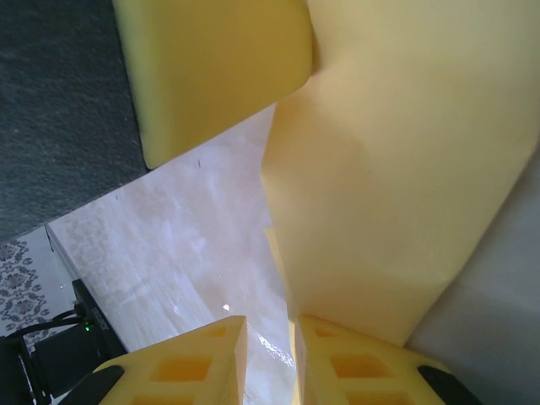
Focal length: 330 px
1. Under 0.3 m from the camera, the point at x=228, y=173? (Y/N)
Y
2. What's the depth to the point at x=237, y=195? A rough figure will do. Reply in plain English.
0.11 m.
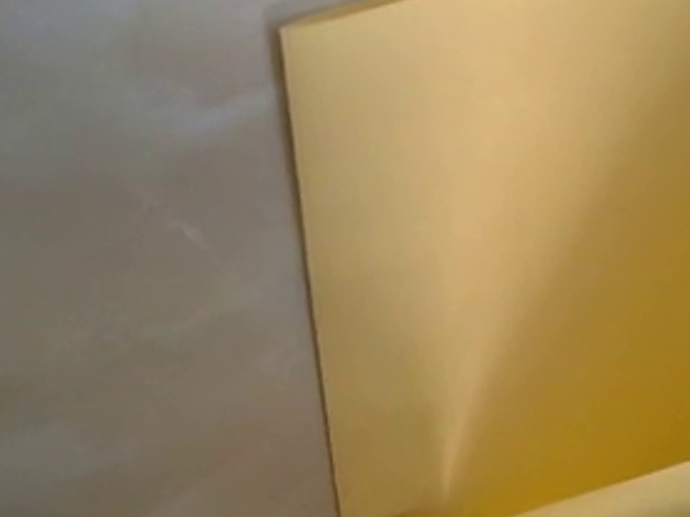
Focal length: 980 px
3. Under 0.032 m from the camera, the point at x=304, y=232? (Y/N)
N
4. What's the depth to the point at x=174, y=78? A rough figure will do. Reply in plain English.
0.06 m.
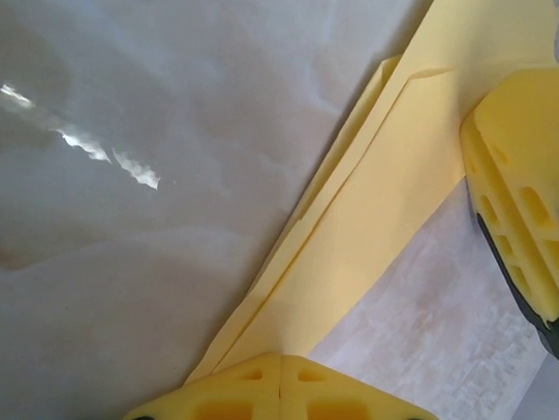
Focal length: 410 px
5. Under 0.1 m from the camera, the point at x=280, y=105? (Y/N)
Y
6. What's the depth to the point at x=219, y=139? A rough figure will do. Reply in plain English.
0.06 m.
